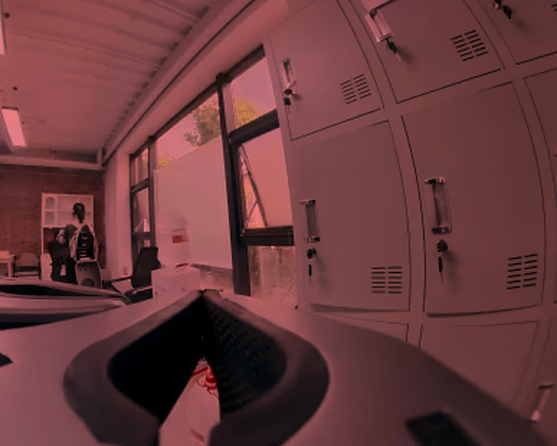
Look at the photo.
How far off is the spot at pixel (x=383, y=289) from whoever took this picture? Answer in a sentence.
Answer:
The distance between the lens and the spot at pixel (x=383, y=289) is 1.7ft.
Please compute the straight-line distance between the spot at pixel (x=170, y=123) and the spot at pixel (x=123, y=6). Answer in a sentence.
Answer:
The Euclidean distance from the spot at pixel (x=170, y=123) to the spot at pixel (x=123, y=6) measures 5.1ft.
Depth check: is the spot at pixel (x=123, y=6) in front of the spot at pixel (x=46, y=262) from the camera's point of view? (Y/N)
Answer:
Y
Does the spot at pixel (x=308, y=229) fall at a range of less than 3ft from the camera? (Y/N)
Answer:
Y
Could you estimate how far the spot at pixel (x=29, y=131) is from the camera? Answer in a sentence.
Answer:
Along the camera's viewing axis, the spot at pixel (x=29, y=131) is 5.6ft out.
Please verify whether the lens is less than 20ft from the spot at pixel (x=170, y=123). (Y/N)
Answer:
Y
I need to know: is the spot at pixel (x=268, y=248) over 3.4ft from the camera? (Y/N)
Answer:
Y
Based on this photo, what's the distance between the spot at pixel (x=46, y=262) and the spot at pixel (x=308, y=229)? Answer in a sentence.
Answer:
Between the spot at pixel (x=46, y=262) and the spot at pixel (x=308, y=229), the distance is 14.0ft.
